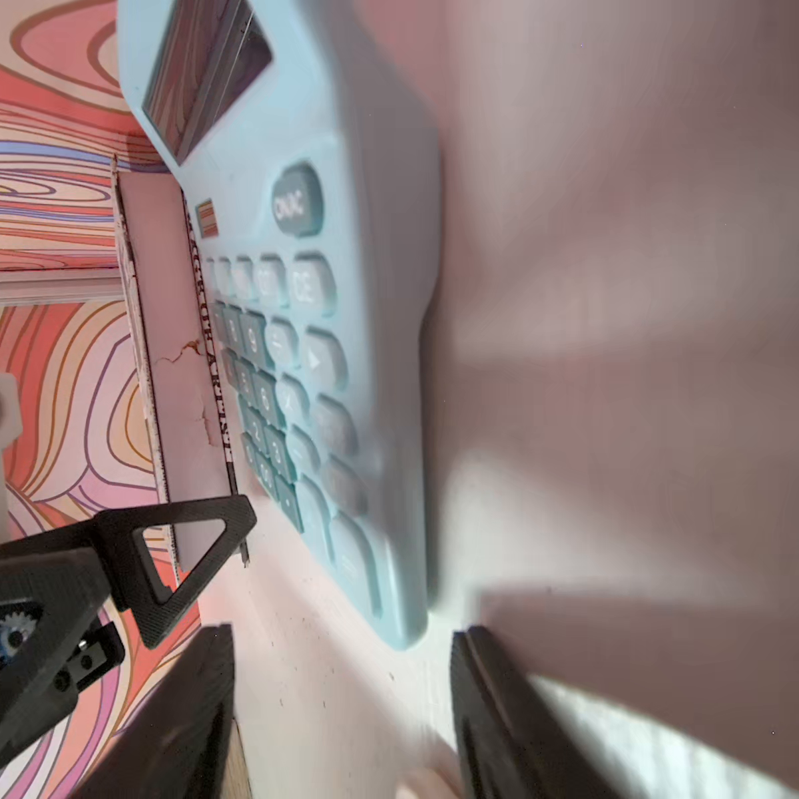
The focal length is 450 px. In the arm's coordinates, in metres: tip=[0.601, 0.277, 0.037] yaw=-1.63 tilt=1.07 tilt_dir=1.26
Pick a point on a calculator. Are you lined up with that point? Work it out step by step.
Calculator: at (287, 126)
Spot straight below the gripper: (403, 632)
Gap right in the picture ~ -0.014 m
Gap up in the picture ~ 0.097 m
Picture right, in the arm's axes = (cos(yaw), sin(yaw)) = (cos(-1.63), sin(-1.63)) = (-0.059, -0.998)
Picture up, in the arm's axes = (-sin(yaw), cos(yaw)) = (0.998, -0.059)
Move = gap right * picture right + gap up * picture up = -0.014 * (-0.059, -0.998) + 0.097 * (0.998, -0.059) = (0.098, 0.008) m
Target = tip + move = (0.601, 0.277) + (0.098, 0.008) = (0.699, 0.285) m
Distance to move = sqrt(0.098**2 + 0.008**2) = 0.098 m
Lined up (within 0.02 m)? 0.098 >= 0.02, so no
